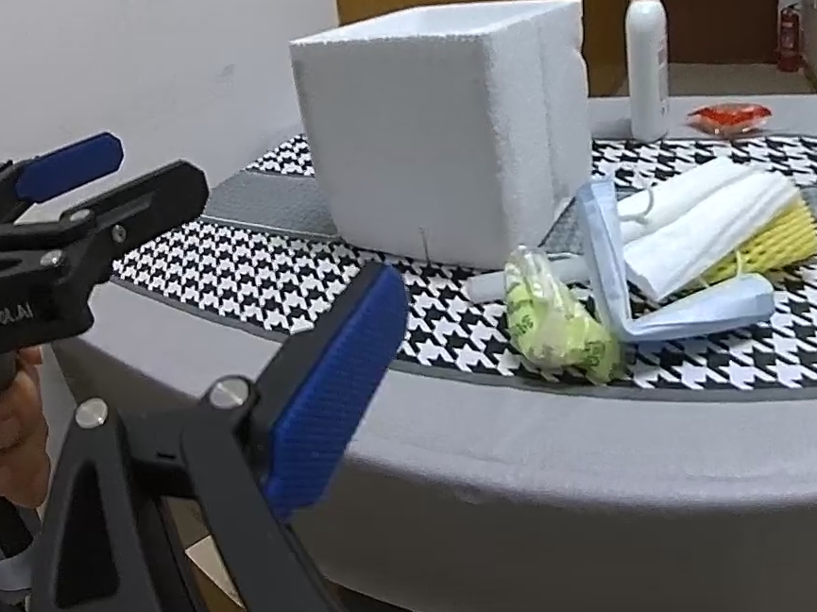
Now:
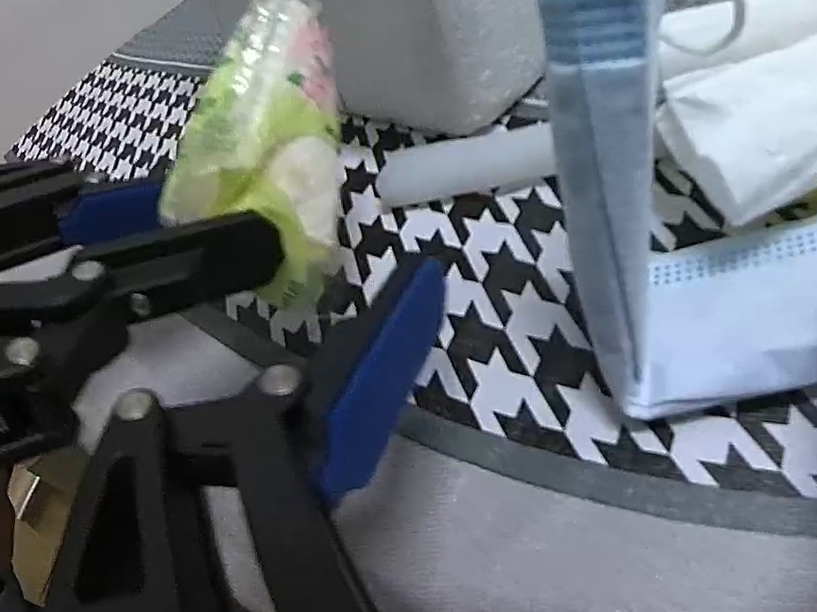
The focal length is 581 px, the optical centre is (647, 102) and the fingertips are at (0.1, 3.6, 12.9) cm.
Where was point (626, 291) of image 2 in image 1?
[616, 330]
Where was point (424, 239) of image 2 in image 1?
[498, 316]
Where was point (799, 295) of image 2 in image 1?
[685, 321]
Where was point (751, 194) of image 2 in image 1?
[661, 288]
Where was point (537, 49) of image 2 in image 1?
[545, 225]
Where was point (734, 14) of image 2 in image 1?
[648, 200]
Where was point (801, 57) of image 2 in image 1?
[679, 226]
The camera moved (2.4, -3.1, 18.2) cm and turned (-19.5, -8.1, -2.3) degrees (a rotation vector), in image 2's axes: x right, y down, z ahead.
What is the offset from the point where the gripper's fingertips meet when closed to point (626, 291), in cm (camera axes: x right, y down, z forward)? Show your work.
Same point in image 1: (616, 330)
Lens distortion: too large to triangulate
Depth: about 9.7 cm
Right of the camera: about -0.4 cm
Down from the camera: about 3.3 cm
Offset = (right, down, depth) - fingertips = (-0.4, 3.3, 9.7) - (0.1, 3.6, 12.9) = (-0.5, -0.3, -3.2) cm
Between the fingers? maybe
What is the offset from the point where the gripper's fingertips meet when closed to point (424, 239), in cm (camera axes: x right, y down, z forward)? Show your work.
Same point in image 1: (498, 316)
Lens distortion: large, but it mostly cancels out here
Corrected for the turn = (498, 316) rotated by (19.5, 8.1, 2.3) degrees = (586, 103)
Parallax in x = 586 - 424 = 162 px
Pixels from centre = 586 - 647 = -61 px
Depth = (focal length * move right - pixels from centre * move ahead) / parallax = (581 * 2.4 - (-61) * 18.2) / 162 = (1394.4 - (-1110.2)) / 162 = 2504.6 / 162 = 15.5 cm
Right of the camera: about -6.4 cm
Down from the camera: about 3.9 cm
Offset = (right, down, depth) - fingertips = (-6.4, 3.9, 15.5) - (0.1, 3.6, 12.9) = (-6.5, 0.3, 2.6) cm
Between the fingers? no
